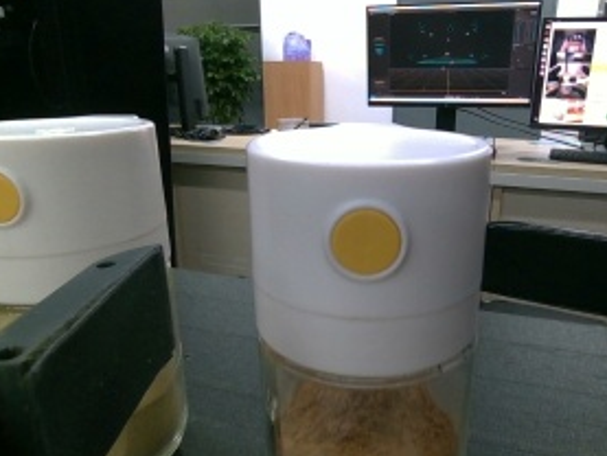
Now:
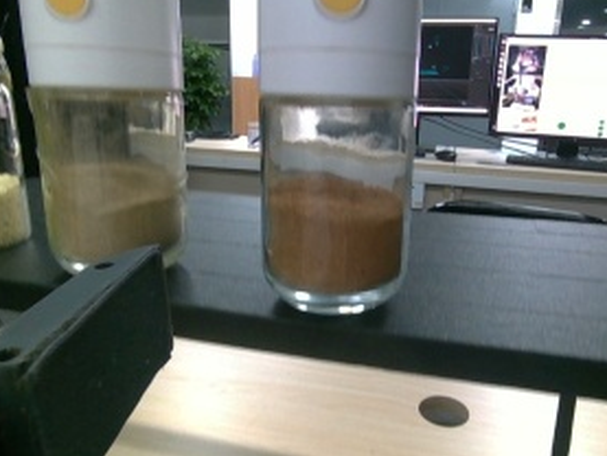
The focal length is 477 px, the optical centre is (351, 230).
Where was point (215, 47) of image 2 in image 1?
[246, 30]
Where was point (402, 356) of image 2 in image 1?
out of view
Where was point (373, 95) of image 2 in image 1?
[418, 369]
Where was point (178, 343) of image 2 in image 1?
hidden
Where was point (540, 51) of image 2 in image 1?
[588, 35]
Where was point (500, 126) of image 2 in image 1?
[543, 117]
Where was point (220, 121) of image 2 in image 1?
[252, 108]
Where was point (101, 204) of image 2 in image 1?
hidden
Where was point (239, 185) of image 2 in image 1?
hidden
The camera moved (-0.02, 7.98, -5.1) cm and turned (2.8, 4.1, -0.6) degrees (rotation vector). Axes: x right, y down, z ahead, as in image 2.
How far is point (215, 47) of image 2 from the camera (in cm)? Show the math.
Same point in image 1: (246, 30)
Lens distortion: small
With the camera's turn undone = (246, 30) rotated by (-2.8, -4.1, 0.6) degrees = (214, 52)
Disparity in y = 52 − 47 = 5 px, too small to triangulate
Depth ≈ 483.9 cm
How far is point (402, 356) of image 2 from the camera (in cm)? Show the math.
Same point in image 1: out of view, so can't triangulate
Depth ≈ 17.3 cm
